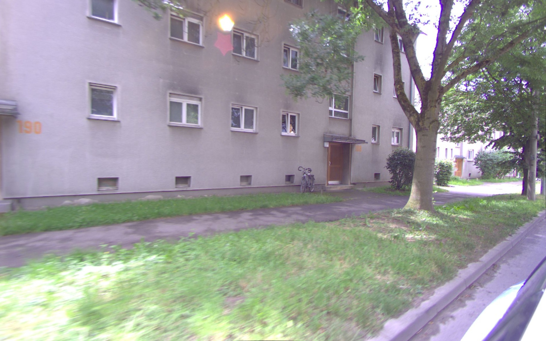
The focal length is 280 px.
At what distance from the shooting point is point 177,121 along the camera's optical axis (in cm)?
971

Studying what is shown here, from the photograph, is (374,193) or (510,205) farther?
(374,193)

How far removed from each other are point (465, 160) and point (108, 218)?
3478cm

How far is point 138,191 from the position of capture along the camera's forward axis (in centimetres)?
898

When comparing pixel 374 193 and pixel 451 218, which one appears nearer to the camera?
pixel 451 218

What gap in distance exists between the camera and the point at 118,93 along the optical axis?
8522 mm

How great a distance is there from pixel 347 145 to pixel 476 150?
85.8ft

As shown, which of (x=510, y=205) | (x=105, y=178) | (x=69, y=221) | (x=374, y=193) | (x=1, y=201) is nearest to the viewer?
(x=69, y=221)

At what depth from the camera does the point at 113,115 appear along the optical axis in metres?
8.61

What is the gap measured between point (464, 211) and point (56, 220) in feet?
33.3

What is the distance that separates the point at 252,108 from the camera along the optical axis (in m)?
11.4

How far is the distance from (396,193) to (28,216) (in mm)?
13068

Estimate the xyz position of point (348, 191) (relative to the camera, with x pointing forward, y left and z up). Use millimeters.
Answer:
(13208, -3720, -1085)

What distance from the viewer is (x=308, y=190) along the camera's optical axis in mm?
12912

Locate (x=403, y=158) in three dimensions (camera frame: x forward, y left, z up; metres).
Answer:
(13.85, -6.60, 0.41)

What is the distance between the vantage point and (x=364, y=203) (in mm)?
9909

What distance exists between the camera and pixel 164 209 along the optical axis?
7.16m

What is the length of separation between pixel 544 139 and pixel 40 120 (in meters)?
20.1

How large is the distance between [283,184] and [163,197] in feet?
17.0

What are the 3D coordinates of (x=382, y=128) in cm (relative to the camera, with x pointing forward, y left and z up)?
(1619, -651, 213)

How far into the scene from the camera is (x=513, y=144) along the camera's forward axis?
14.3 metres

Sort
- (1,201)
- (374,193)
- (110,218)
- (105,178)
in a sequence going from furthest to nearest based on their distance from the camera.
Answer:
(374,193), (105,178), (1,201), (110,218)

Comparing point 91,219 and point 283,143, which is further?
point 283,143
